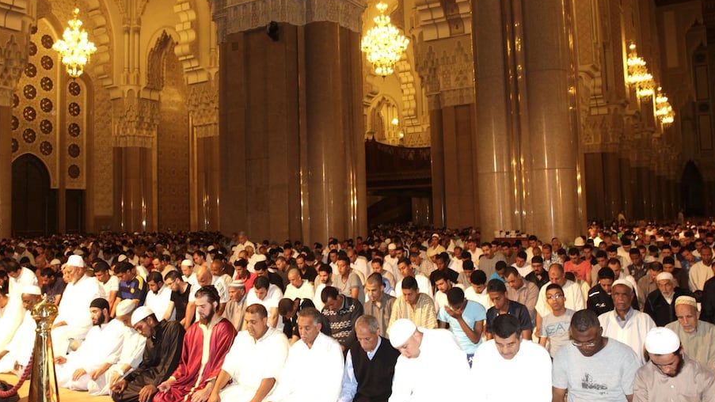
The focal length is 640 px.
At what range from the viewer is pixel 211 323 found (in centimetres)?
538

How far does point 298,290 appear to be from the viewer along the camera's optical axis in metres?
7.17

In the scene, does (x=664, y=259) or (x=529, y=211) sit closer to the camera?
(x=664, y=259)

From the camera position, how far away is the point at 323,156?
11963mm

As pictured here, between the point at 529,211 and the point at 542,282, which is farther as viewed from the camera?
the point at 529,211

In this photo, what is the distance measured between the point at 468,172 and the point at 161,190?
42.7 feet

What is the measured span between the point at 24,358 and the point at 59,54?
19.2 metres

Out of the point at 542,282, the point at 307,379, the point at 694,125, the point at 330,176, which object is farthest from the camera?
the point at 694,125

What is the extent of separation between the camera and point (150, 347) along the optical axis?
570 cm

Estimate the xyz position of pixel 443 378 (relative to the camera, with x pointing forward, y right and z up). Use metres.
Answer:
(4.07, 0.54, -1.14)

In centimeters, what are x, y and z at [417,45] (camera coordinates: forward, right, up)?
(1698, 156, 408)

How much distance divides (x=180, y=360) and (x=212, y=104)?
603 inches

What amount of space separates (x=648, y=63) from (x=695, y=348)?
27.9 m

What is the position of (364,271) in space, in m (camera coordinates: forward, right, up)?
(8.44, 0.09, -0.94)

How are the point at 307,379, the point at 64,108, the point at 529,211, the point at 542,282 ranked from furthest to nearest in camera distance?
the point at 64,108
the point at 529,211
the point at 542,282
the point at 307,379

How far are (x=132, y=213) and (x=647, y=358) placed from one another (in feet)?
67.0

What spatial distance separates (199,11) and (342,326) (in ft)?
52.1

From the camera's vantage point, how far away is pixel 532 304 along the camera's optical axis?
6372 millimetres

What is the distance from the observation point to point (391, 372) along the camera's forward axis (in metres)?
4.60

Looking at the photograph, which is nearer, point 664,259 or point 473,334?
point 473,334

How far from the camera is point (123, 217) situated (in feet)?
72.4

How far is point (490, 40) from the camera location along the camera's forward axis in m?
10.6

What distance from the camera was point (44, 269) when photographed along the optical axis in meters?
7.84
